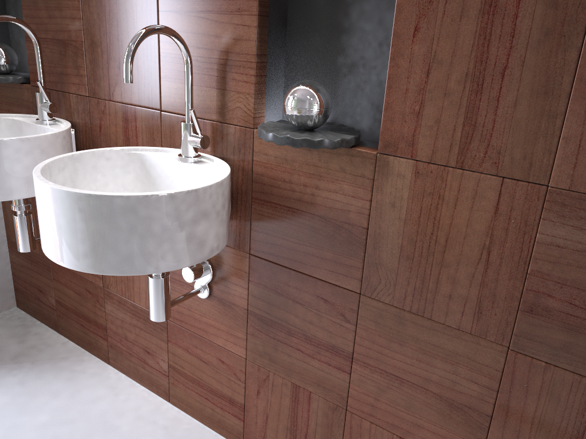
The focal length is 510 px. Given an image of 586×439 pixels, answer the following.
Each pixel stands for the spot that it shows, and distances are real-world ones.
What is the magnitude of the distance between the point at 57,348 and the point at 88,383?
26 centimetres

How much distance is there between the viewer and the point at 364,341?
45.0 inches

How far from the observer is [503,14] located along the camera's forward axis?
819 millimetres

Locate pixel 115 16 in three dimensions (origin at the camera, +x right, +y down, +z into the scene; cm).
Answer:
(-47, -54, 135)

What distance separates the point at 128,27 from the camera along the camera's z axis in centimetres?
133

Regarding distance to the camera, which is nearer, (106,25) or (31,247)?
(106,25)

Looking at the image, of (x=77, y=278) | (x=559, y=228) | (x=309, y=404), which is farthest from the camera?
(x=77, y=278)

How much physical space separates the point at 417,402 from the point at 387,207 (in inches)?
17.1

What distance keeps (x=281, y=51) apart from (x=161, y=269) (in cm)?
58

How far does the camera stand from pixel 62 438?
4.93 ft

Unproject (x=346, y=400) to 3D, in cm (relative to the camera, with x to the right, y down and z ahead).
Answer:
(13, 44, 122)

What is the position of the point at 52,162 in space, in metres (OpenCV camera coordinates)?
(-0.54, -0.13, 1.14)

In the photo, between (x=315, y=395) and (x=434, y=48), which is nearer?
(x=434, y=48)

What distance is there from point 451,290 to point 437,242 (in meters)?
0.10

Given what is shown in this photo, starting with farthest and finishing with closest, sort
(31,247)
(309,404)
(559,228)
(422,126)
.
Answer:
1. (31,247)
2. (309,404)
3. (422,126)
4. (559,228)

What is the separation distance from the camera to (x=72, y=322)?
6.27 ft

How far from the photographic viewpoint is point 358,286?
1.12m

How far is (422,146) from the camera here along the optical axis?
953mm

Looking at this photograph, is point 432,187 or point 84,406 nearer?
point 432,187

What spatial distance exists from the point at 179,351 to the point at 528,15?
4.20 feet

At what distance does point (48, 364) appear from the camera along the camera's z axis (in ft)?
5.96

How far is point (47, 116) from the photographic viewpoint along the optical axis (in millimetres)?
1565

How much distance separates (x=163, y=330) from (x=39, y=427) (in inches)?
18.3
